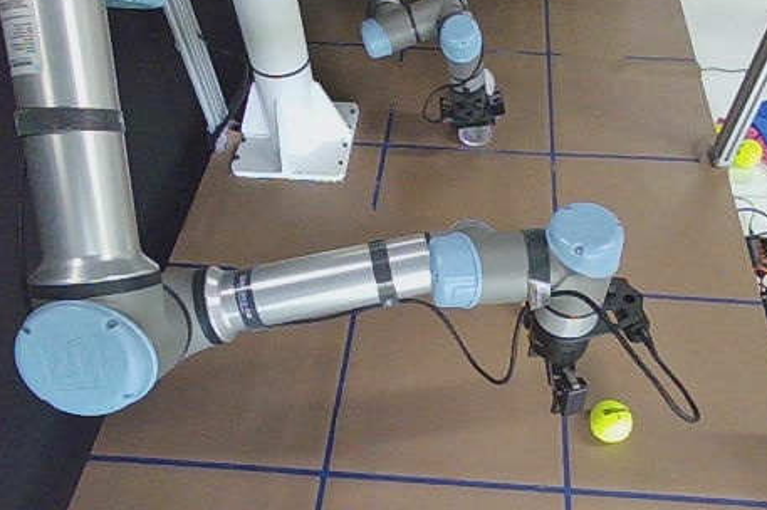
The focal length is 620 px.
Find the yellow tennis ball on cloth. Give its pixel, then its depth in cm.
(749, 153), 155.1 cm
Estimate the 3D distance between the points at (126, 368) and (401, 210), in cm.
85.2
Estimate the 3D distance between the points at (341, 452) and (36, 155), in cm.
65.1
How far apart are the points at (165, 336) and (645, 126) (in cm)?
127.4
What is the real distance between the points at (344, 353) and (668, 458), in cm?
59.6
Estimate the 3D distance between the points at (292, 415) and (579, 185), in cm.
80.2
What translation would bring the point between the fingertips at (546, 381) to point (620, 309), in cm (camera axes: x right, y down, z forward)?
6.7, -10.3, -12.8
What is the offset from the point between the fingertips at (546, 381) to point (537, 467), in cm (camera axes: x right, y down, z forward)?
1.3, 16.3, 16.1
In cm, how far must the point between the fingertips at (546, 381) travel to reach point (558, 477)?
23.8
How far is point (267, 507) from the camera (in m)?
0.990
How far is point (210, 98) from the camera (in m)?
1.377
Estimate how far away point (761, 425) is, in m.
1.071
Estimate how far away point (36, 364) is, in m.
0.566
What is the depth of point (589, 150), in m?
1.469
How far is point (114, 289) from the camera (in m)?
0.574
